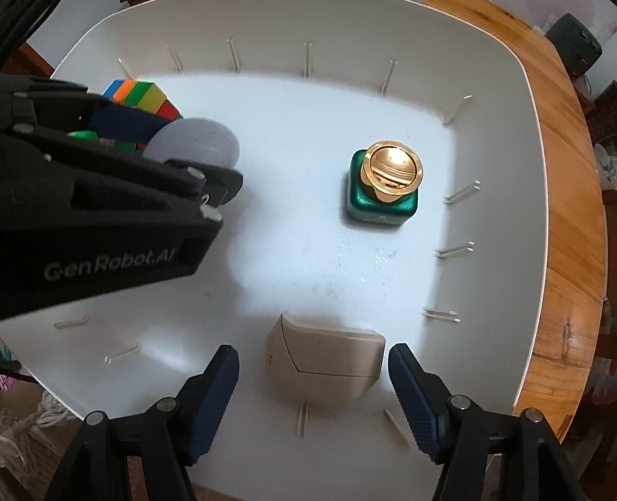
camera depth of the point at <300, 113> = 18 centimeters
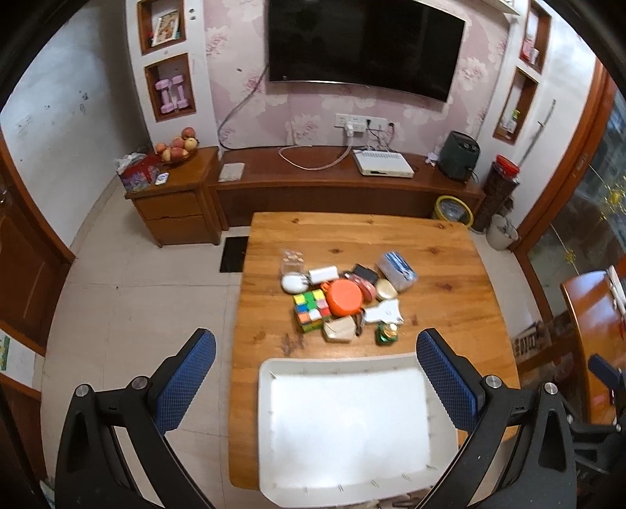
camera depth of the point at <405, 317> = 48 centimeters
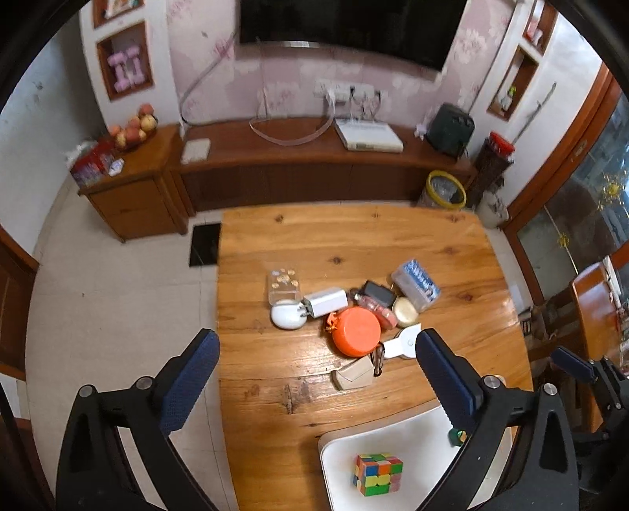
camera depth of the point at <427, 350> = 9 centimeters
